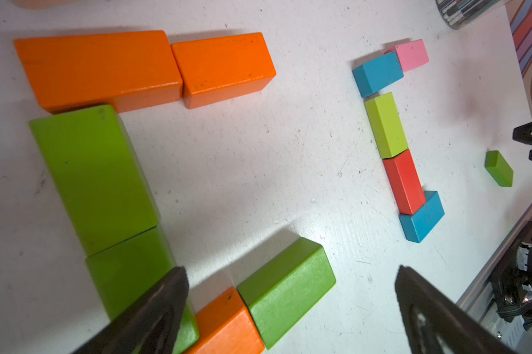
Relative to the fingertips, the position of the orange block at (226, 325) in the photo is lower.
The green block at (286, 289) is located 4.8 centimeters from the end effector's fingertips.
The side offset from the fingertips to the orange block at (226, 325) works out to 3.4 centimeters left.
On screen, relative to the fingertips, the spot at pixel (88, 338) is lower.
